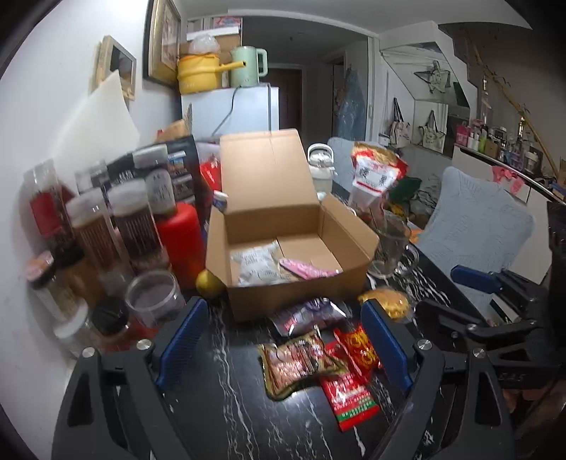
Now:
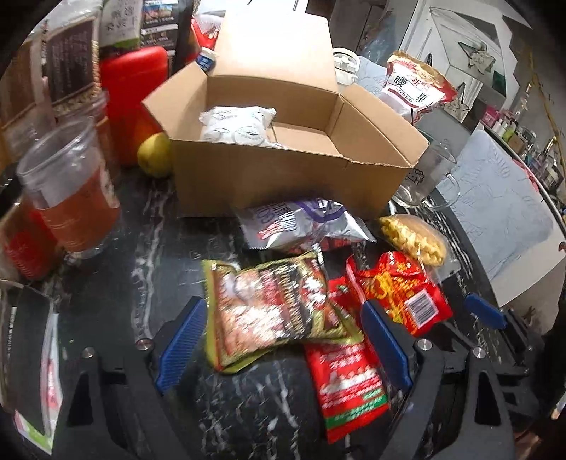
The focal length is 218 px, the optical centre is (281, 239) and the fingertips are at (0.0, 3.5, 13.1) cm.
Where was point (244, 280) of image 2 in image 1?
[280, 351]
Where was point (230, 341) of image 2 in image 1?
[278, 381]
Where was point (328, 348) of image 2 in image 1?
[332, 378]
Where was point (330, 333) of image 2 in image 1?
[328, 368]
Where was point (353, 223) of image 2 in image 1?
[337, 309]
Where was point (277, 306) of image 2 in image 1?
[299, 360]
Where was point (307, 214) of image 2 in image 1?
[309, 311]
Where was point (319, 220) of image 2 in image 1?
[317, 312]
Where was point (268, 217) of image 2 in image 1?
[286, 315]
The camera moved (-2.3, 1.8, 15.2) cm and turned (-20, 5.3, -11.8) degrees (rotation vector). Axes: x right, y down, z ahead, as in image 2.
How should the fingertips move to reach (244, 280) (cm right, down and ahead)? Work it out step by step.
Same point in image 1: (280, 351)
Lens distortion: too large to triangulate
Depth ~ 14.4 cm
Right of the camera = (x - centre x) * depth / focal length = (244 - 281) * 14.4 / 218 = -2.4 cm
Down from the camera = (y - centre y) * depth / focal length = (280 - 239) * 14.4 / 218 = 2.7 cm
From the fingertips = (right, down, depth) - fingertips = (-2.4, 2.7, 14.4) - (0.0, 3.5, 13.1) = (-2.4, -0.8, 1.3) cm
Would the fingertips close on that exact spot? no
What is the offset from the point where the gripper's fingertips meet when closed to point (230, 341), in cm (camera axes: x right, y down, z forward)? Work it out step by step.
Same point in image 1: (278, 381)
Lens distortion: too large to triangulate
Depth ~ 12.4 cm
Right of the camera ~ -3.3 cm
Down from the camera ~ 6.5 cm
From the fingertips = (right, down, depth) - fingertips = (-3.3, 6.5, 12.4) - (0.0, 3.5, 13.1) = (-3.3, 3.0, -0.7) cm
Would the fingertips close on that exact spot? no
